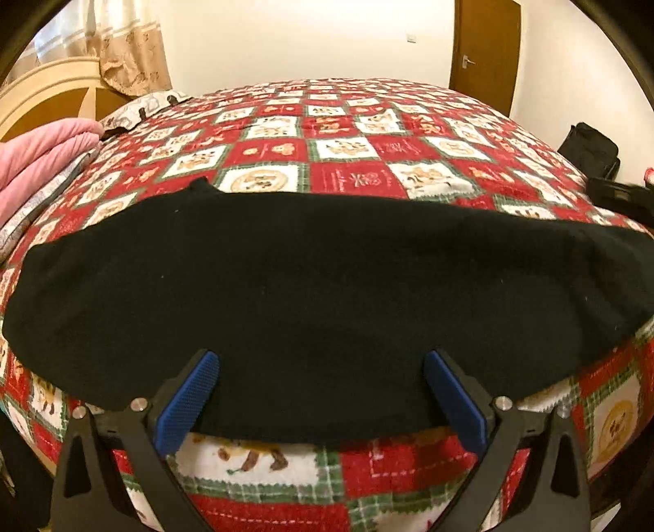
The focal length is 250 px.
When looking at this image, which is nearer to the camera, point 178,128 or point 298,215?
point 298,215

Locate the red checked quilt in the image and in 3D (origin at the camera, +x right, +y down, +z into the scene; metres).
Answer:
(347, 143), at (0.037, -0.181, 0.297)

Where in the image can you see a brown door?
(484, 45)

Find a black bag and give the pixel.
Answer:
(591, 147)

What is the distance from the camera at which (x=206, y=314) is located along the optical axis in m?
0.118

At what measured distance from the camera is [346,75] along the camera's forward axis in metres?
1.585

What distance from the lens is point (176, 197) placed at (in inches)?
6.32

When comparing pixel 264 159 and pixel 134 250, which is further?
pixel 264 159

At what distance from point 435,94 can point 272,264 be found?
3.548 ft

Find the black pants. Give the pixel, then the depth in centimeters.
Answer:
[319, 287], 12.5 centimeters

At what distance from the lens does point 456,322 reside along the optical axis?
0.113 m

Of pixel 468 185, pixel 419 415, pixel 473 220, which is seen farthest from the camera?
pixel 468 185

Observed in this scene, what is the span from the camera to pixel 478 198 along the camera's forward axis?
190mm

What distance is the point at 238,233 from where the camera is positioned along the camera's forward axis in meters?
0.141

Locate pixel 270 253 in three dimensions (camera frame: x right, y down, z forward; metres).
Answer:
(-0.027, -0.014, 0.134)

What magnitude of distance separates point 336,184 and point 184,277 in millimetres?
153

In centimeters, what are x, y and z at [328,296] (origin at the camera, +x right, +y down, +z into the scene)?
(0.4, 0.8, 12.3)

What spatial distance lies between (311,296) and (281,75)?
2169 mm

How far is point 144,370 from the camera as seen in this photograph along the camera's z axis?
98 millimetres

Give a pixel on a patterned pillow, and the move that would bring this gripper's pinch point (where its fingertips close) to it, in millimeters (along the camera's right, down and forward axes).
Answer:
(143, 108), offset (-741, -750, 534)

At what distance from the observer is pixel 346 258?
0.433ft

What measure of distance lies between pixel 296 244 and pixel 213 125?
0.440 metres
